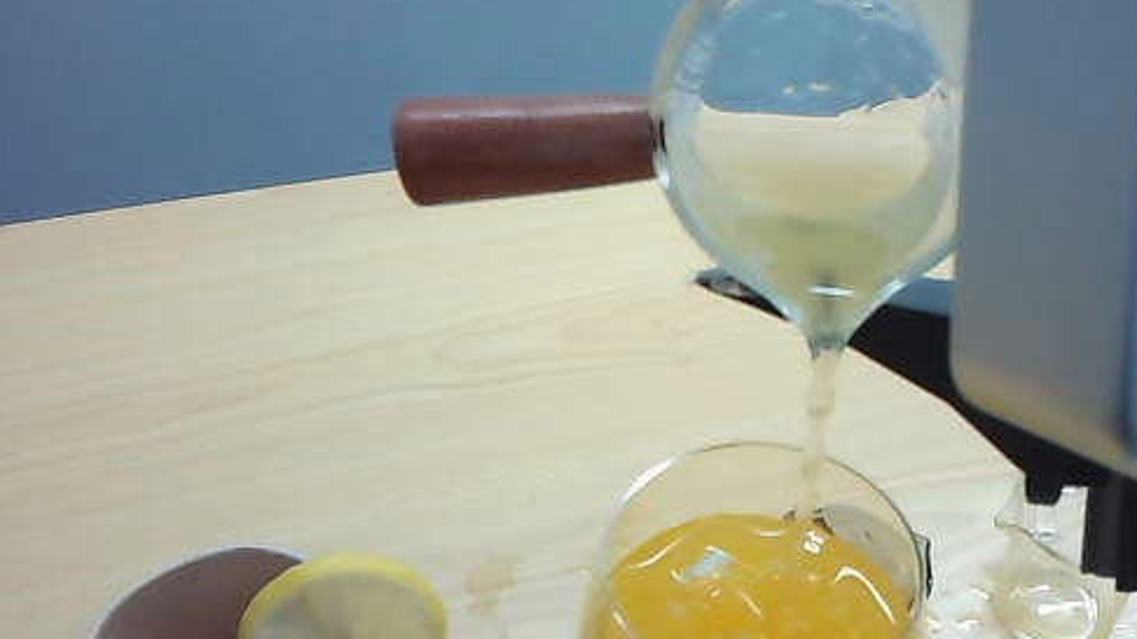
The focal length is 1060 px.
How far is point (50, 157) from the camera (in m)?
0.713
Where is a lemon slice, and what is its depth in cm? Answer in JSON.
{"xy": [359, 600], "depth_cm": 31.1}
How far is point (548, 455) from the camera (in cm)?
50.2
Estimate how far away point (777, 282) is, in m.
0.184
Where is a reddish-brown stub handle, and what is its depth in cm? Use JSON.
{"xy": [462, 148], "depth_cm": 18.5}
